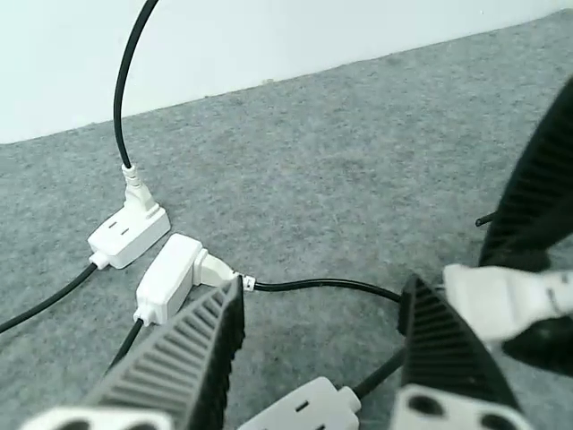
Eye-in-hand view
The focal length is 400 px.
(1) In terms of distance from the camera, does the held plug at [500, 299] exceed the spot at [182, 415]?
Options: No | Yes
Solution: Yes
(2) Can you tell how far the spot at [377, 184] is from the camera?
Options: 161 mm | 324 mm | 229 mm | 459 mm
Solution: 324 mm
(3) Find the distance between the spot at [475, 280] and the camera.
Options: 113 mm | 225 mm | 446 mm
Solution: 113 mm
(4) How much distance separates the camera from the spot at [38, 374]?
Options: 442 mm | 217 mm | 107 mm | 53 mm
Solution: 217 mm
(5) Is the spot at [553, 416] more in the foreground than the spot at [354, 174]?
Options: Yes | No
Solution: Yes
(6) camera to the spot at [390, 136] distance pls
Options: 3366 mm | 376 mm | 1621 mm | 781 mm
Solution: 376 mm
